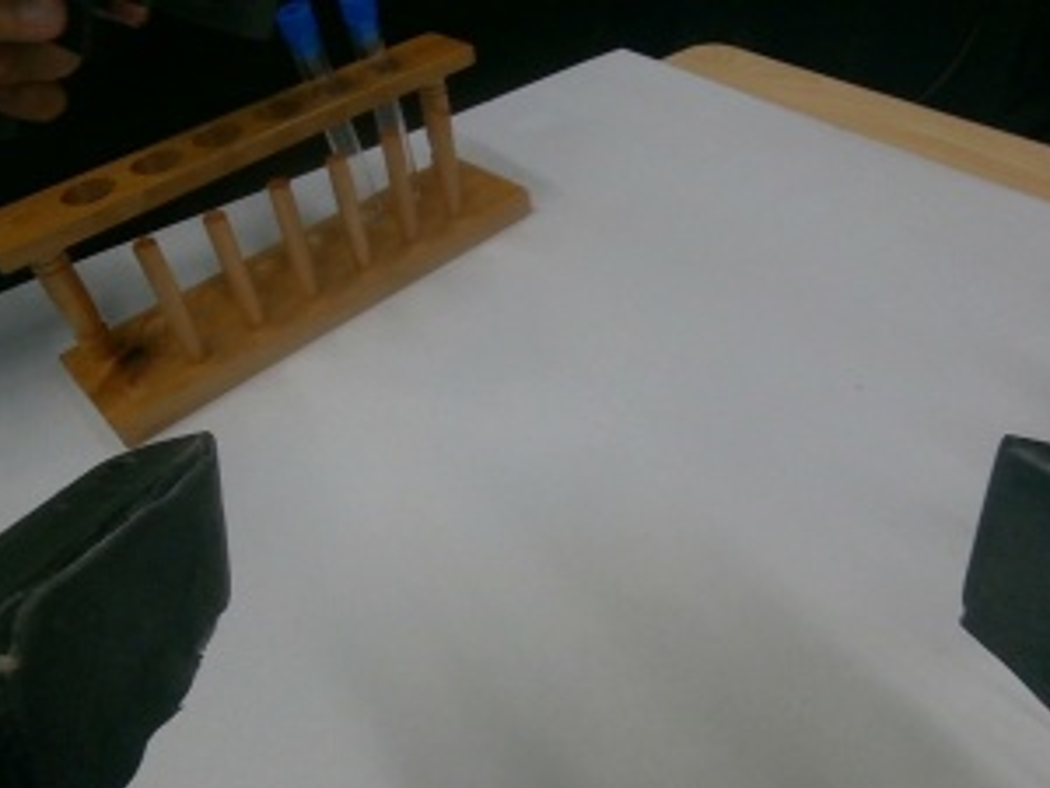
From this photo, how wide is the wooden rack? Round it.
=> About 10 centimetres.
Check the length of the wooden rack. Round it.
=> 20 centimetres end to end.
